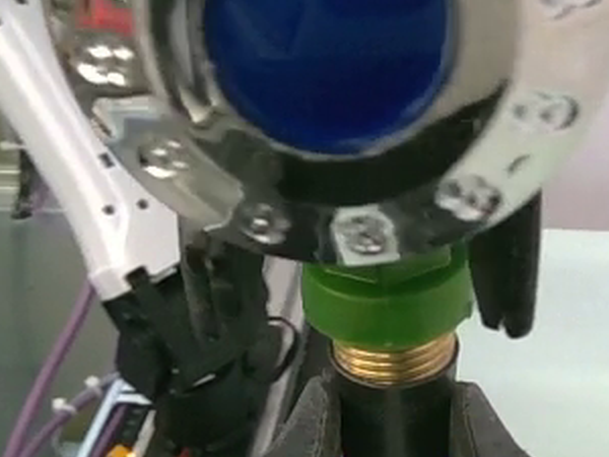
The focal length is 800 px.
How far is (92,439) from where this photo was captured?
55.3 centimetres

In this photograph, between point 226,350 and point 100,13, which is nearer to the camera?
point 100,13

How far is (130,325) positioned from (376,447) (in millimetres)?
346

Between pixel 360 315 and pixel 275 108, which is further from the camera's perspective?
pixel 360 315

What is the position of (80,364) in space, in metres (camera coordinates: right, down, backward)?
(-0.170, 0.106, -0.628)

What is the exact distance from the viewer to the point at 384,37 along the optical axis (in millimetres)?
86

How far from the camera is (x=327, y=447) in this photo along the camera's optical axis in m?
0.111

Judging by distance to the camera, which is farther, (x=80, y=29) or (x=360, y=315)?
(x=360, y=315)

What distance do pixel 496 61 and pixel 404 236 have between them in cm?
2.2

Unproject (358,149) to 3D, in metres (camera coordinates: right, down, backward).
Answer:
(0.006, -0.009, -0.089)

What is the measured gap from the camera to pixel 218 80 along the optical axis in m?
0.091

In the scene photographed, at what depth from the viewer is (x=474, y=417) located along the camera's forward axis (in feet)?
0.383

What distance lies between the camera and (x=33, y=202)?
2.637ft

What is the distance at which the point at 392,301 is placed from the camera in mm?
116

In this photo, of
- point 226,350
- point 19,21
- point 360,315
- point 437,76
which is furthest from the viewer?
point 226,350

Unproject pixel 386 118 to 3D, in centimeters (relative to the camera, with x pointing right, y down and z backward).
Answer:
(0.9, -1.2, -8.8)

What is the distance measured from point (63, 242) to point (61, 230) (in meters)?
0.020

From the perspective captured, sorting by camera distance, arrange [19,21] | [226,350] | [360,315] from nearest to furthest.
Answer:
1. [360,315]
2. [19,21]
3. [226,350]

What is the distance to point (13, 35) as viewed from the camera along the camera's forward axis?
435 mm

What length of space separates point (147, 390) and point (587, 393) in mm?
300

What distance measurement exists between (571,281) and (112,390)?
37.1 centimetres

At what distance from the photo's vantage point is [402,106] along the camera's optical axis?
0.088m
